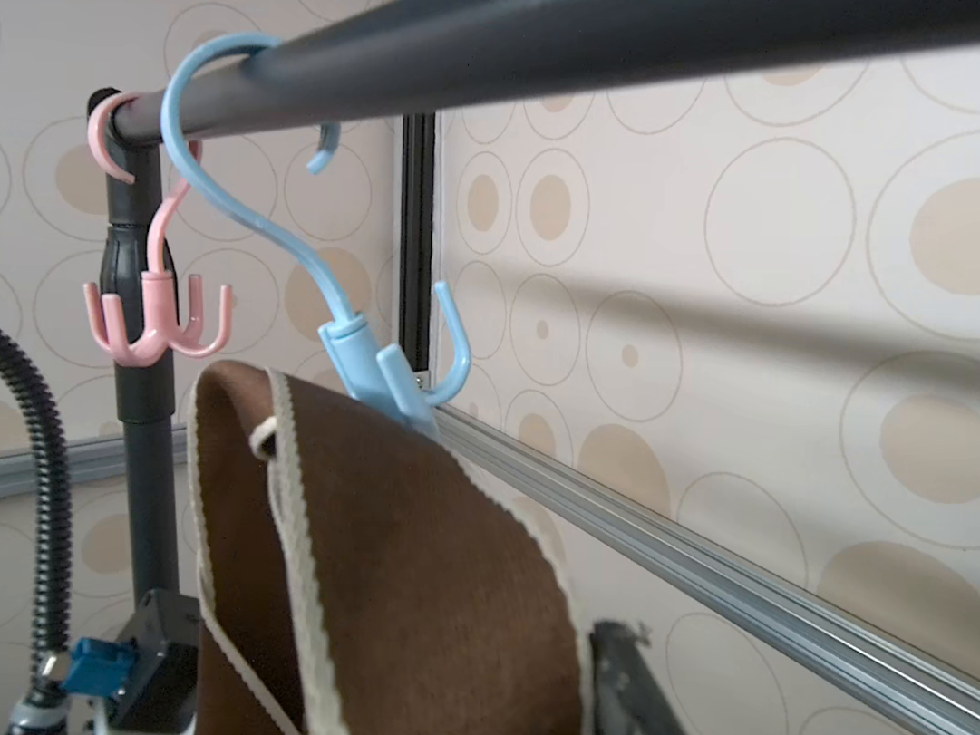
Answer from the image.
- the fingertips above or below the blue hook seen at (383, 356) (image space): below
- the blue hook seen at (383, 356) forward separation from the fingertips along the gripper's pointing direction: 5.7 centimeters
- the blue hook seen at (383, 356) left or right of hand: left
